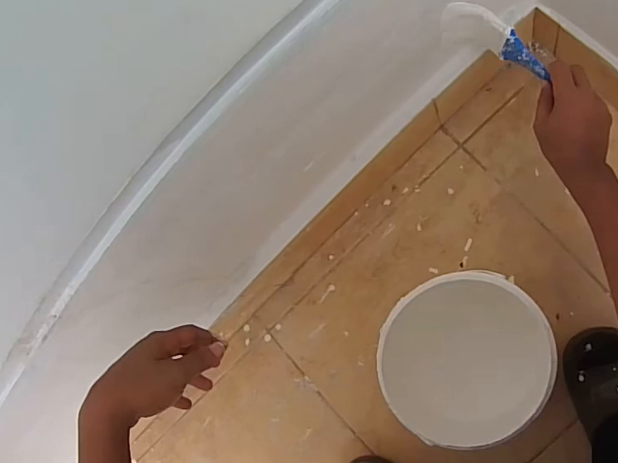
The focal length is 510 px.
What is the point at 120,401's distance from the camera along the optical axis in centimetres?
36.9

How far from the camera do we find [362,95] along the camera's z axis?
55.0 cm

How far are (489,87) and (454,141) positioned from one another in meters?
0.107

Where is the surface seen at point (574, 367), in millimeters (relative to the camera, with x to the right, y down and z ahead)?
(343, 183, 587)

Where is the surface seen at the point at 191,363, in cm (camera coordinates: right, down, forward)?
(-10.4, 11.2, 42.1)

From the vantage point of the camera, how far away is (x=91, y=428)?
357 millimetres

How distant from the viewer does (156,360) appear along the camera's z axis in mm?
397

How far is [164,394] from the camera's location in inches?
15.50

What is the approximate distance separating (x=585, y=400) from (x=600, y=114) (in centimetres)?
36.1

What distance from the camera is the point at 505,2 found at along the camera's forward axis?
1.901 feet

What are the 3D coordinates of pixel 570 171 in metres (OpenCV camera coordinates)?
(0.259, -0.061, 0.458)

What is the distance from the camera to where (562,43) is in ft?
2.049

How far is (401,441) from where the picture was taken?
672 millimetres

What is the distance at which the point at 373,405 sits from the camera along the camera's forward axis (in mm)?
695
